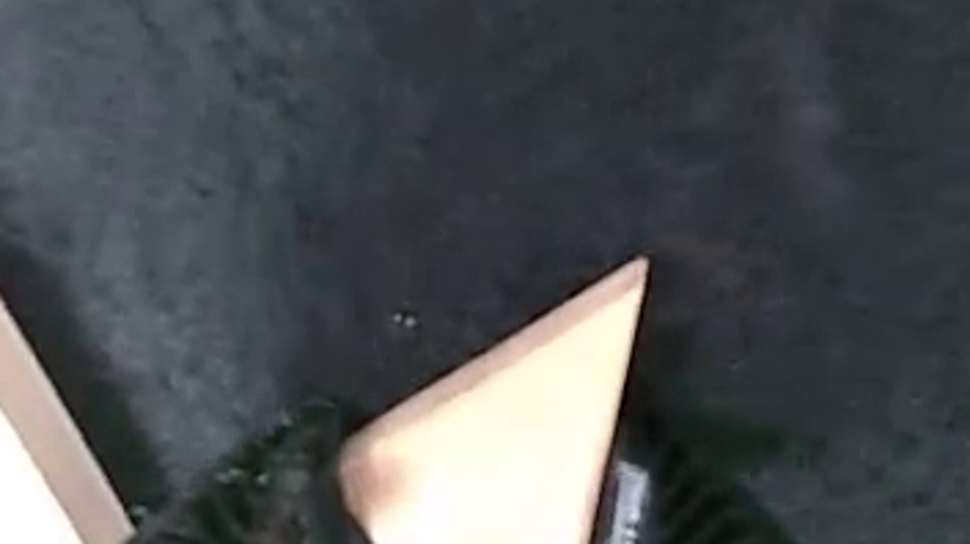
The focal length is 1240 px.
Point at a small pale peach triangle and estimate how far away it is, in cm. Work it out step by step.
Position in the image: (498, 473)
Endpoints: (350, 444), (597, 500)
Apparent size = sqrt((597 - 350)**2 + (500 - 444)**2) = 253 px
Real size ~ 2.2 cm
Depth = focal length * real size / apparent size = 1240 * 2.2 / 253 = 10.8 cm
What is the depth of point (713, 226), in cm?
10.0
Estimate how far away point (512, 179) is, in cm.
9.9
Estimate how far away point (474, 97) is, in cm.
9.6
